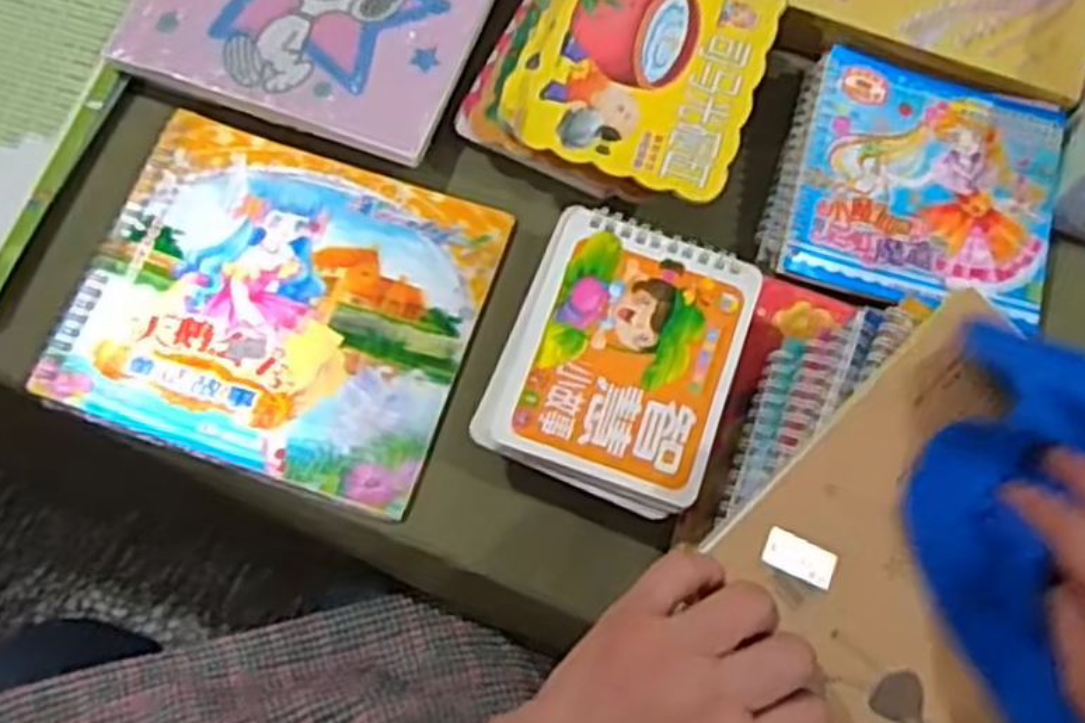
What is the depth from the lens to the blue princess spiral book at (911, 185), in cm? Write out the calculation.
Opposite edges: (781, 154), (1051, 235)
Real size across the line of sight ≈ 16.3 cm
Apparent size = √((1051 − 781)² + (235 − 154)²) = 282 px
Focal length ≈ 1020 px
Depth = focal length × real size / apparent size = 1020 × 16.3 / 282 = 59.0 cm
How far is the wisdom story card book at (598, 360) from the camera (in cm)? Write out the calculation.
Opposite edges: (681, 239), (576, 488)
Real size across the line of sight ≈ 13.6 cm
Apparent size = √((681 − 576)² + (488 − 239)²) = 270 px
Depth = focal length × real size / apparent size = 1020 × 13.6 / 270 = 51.4 cm
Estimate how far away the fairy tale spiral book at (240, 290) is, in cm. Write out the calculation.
Opposite edges: (94, 259), (457, 380)
Real size across the line of sight ≈ 21.4 cm
Apparent size = √((457 − 94)² + (380 − 259)²) = 383 px
Depth = focal length × real size / apparent size = 1020 × 21.4 / 383 = 57.0 cm
